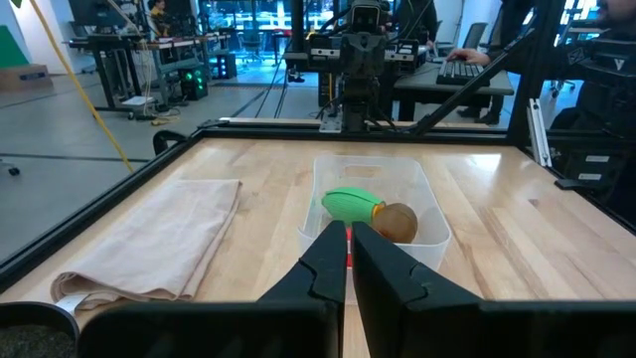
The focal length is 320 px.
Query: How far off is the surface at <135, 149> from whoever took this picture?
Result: 2935 mm.
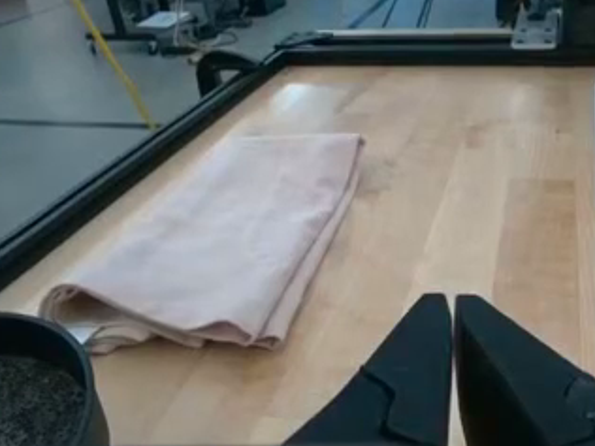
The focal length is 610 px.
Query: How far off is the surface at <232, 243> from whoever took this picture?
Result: 401 mm.
